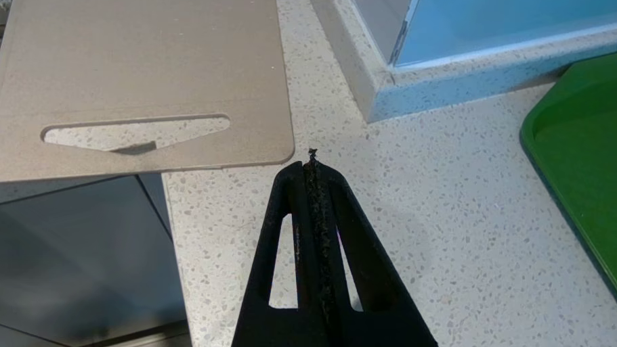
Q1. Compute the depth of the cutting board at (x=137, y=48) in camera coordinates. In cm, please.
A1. About 38.2 cm from the camera.

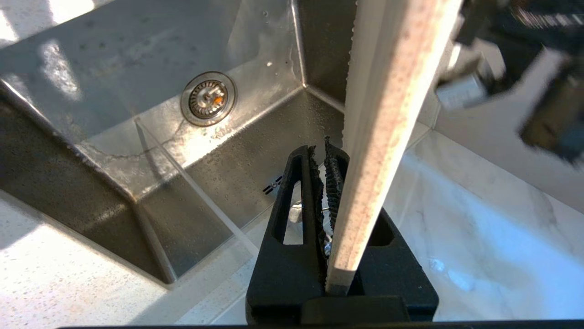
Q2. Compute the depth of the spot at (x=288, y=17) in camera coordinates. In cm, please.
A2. About 58.9 cm from the camera.

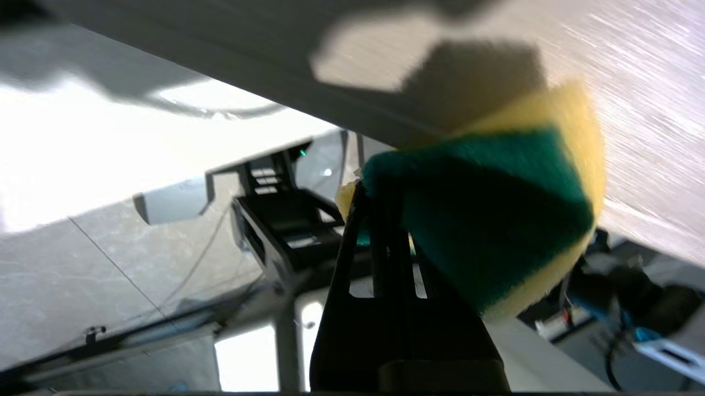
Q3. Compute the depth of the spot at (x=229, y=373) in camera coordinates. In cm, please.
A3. About 32.0 cm from the camera.

